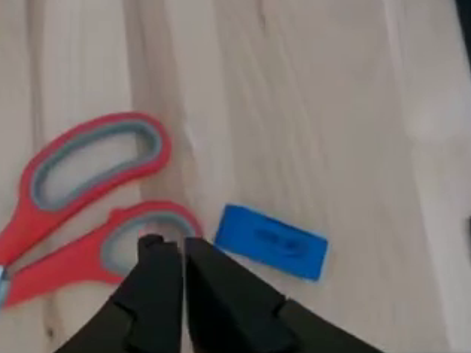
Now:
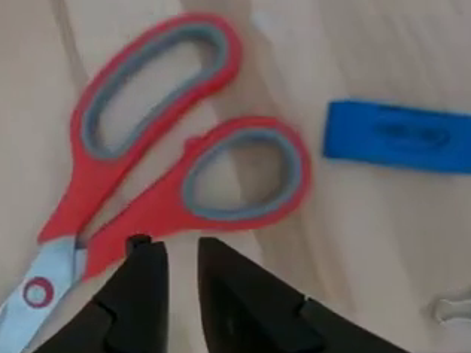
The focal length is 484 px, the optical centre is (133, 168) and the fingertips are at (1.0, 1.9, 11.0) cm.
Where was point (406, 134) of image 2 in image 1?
[276, 241]
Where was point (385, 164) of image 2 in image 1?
[257, 260]
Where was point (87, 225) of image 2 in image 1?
[15, 261]
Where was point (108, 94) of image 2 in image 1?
[59, 157]
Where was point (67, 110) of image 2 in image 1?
[22, 162]
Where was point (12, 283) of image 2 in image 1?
out of view
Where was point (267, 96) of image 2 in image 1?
[182, 189]
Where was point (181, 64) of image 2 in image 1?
[122, 149]
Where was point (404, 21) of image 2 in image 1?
[289, 158]
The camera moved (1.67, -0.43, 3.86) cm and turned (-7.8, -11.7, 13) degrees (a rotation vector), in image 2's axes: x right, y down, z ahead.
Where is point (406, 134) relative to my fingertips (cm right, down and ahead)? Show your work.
Same point in image 1: (276, 241)
Lens distortion: small, but the point shifts too little to triangulate reliably
Estimated depth ≈ 16.6 cm
Right of the camera = (x - centre x) · depth / focal length = (406 - 133) · 16.6 / 484 = 9.4 cm
Down from the camera = (y - centre y) · depth / focal length = (134 - 168) · 16.6 / 484 = -1.2 cm
Offset = (right, down, depth) - fingertips = (9.4, -1.2, 16.6) - (1.0, 1.9, 11.0) = (8.4, -3.1, 5.6) cm
Between the fingers? no
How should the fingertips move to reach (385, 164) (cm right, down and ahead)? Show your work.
Same point in image 1: (257, 260)
Lens distortion: small, but the point shifts too little to triangulate reliably
Estimated depth ≈ 16.8 cm
Right of the camera = (x - centre x) · depth / focal length = (385 - 133) · 16.8 / 484 = 8.7 cm
Down from the camera = (y - centre y) · depth / focal length = (164 - 168) · 16.8 / 484 = -0.1 cm
Offset = (right, down, depth) - fingertips = (8.7, -0.1, 16.8) - (1.0, 1.9, 11.0) = (7.7, -2.0, 5.8) cm
Between the fingers? no
